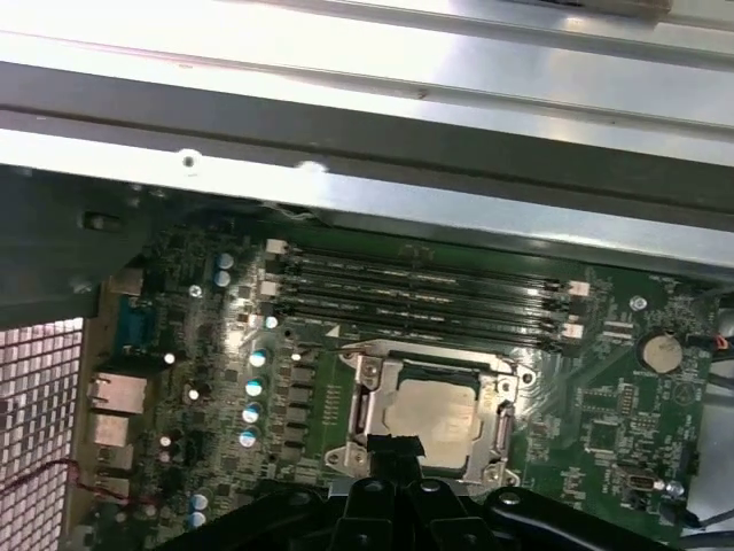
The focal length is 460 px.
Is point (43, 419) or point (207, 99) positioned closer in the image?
point (207, 99)

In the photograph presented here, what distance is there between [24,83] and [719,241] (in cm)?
13.5

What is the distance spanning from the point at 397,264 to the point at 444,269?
0.080 feet

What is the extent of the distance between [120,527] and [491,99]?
12.21 inches

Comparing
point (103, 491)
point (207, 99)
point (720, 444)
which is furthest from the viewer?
point (720, 444)

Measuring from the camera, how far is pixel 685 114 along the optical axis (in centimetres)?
25.9

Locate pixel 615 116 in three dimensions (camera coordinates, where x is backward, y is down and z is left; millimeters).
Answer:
(-262, -96, -145)

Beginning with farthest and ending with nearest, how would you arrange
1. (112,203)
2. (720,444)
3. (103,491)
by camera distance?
(720,444) > (103,491) > (112,203)

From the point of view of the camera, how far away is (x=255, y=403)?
0.237 m

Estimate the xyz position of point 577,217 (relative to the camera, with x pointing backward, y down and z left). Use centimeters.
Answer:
(-8.6, -1.2, -4.0)

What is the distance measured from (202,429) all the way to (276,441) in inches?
1.57

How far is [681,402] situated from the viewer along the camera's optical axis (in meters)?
0.240

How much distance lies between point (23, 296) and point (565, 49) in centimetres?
28.8

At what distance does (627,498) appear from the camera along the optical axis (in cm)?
24.0

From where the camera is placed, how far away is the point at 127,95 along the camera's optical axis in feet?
0.274

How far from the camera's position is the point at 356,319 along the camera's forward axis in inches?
9.31

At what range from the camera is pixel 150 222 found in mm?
191

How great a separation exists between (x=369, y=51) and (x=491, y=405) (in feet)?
0.680

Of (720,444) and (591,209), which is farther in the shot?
(720,444)

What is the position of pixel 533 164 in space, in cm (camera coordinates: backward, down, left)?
(-8.5, -2.2, -3.1)

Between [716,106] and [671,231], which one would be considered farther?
[716,106]

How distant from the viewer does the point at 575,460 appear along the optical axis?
0.240 metres

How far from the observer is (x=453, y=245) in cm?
23.6
